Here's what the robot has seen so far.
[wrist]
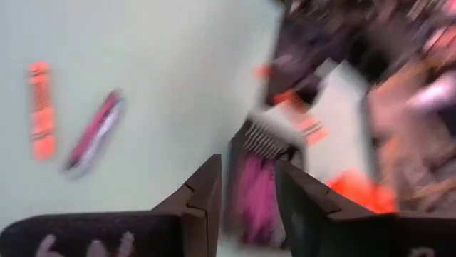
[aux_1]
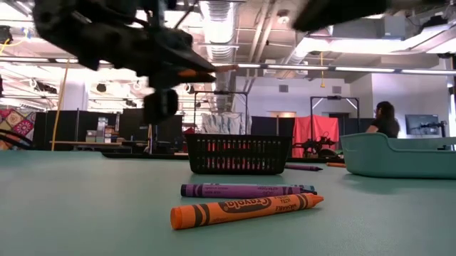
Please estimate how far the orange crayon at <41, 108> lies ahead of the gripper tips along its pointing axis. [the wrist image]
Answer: 101 millimeters
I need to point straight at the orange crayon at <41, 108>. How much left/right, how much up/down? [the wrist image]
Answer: left 180 millimeters and up 2 millimeters
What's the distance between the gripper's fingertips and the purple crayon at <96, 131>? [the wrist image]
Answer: 180 millimeters
